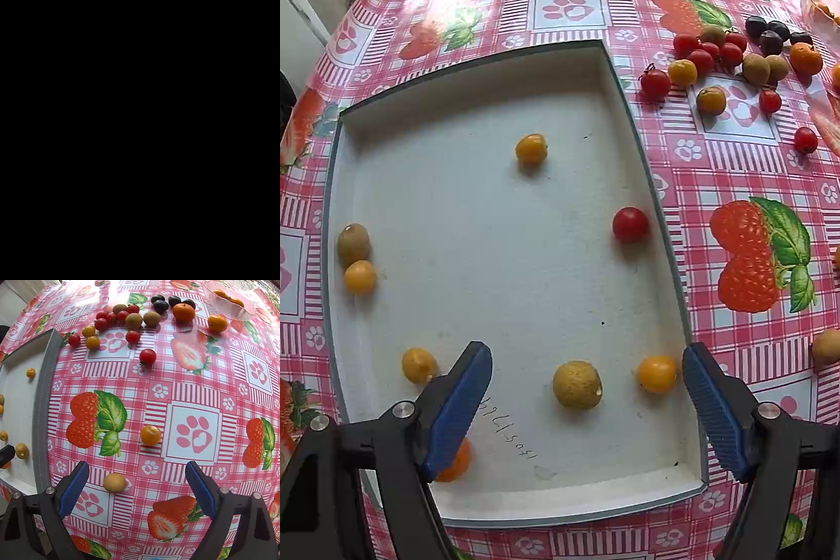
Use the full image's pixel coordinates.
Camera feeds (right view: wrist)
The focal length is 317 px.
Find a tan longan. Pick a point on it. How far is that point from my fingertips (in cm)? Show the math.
Where the fingertips would meet: at (585, 344), depth ~ 13.1 cm
Tan longan: at (577, 385), depth ~ 15.2 cm
Ahead = object depth - fingertip depth = 15.2 - 13.1 = 2.1 cm
Right of the fingertips ~ -0.4 cm
Down from the fingertips ~ 2.7 cm
Distance = sqrt(ahead**2 + right**2 + down**2) = sqrt(2.1**2 + (-0.4)**2 + 2.7**2) = 3.4 cm
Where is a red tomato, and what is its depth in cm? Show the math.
Location: (629, 224)
Edges: (629, 206), (632, 243)
Size in pixels = sqrt((632 - 629)**2 + (243 - 206)**2) = 37 px
True size ~ 2.1 cm
Depth = focal length * true size / size in pixels = 317 * 2.1 / 37 = 18.0 cm
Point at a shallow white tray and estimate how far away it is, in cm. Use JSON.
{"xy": [502, 487], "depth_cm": 16.1}
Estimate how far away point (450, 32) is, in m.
0.231
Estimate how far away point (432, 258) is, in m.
0.187
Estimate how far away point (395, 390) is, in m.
0.171
